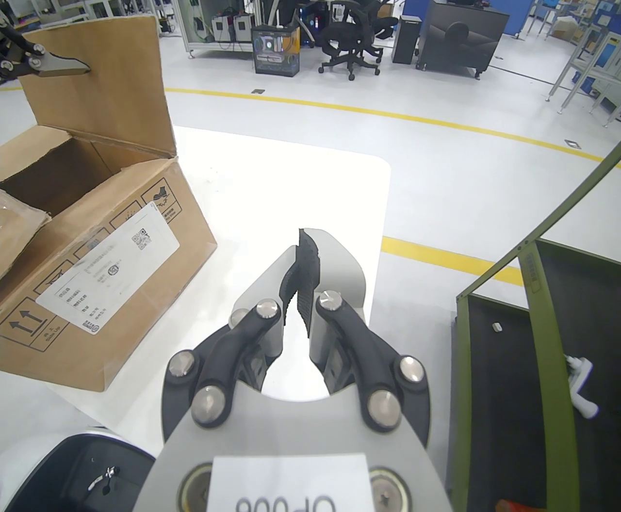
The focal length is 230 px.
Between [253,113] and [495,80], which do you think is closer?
[253,113]

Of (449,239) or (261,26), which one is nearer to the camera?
(449,239)

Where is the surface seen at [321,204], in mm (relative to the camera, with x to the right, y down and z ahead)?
(38, -84, 439)

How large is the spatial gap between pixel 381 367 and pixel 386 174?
19.29 inches

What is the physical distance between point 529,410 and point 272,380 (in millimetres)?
896

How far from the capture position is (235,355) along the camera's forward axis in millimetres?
72

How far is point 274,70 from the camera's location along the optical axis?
8.353 feet

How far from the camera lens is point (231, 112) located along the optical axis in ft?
6.67

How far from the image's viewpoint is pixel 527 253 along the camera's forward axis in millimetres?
588

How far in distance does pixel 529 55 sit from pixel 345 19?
348.1 cm

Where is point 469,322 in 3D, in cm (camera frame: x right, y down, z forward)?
(61.3, 26.3, 80.9)

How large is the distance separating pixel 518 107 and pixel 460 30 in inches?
42.99

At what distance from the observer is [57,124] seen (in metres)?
0.31

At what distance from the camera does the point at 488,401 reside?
66.0cm

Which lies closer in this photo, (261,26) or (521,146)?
(521,146)

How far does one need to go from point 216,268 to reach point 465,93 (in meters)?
3.24

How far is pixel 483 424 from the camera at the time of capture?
62.4 centimetres

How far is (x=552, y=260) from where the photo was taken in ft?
1.78

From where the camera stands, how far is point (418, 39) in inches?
110.12

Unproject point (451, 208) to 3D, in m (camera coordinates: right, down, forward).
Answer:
(0.883, -0.241, 1.317)

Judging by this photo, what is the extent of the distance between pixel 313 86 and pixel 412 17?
172.0 cm

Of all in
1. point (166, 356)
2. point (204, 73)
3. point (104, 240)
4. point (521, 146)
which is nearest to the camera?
point (104, 240)

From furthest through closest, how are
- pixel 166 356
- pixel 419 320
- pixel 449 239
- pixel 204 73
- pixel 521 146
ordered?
1. pixel 204 73
2. pixel 521 146
3. pixel 449 239
4. pixel 419 320
5. pixel 166 356
